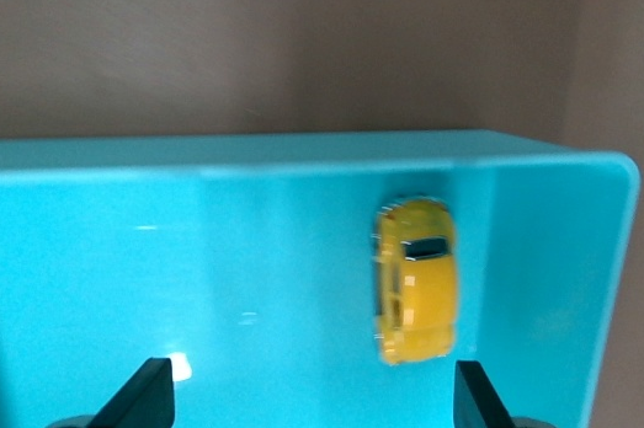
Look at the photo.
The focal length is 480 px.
What is the length of the car at its widest or tallest, whichever is longer (mm)? Format: JSON
Answer: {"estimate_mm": 97}
